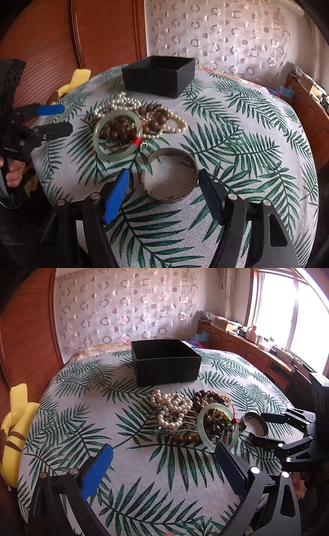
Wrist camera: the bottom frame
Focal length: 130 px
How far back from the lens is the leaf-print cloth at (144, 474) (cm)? 12.8 cm
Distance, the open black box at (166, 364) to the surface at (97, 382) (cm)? 15.3 cm
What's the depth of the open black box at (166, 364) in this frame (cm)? 21.5 cm
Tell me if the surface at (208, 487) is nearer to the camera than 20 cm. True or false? True
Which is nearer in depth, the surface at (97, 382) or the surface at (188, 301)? The surface at (97, 382)
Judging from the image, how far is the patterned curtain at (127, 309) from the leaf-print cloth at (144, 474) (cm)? 212.6 cm
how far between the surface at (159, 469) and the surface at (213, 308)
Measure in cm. 261.2 cm
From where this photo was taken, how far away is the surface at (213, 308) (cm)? 165.3 cm
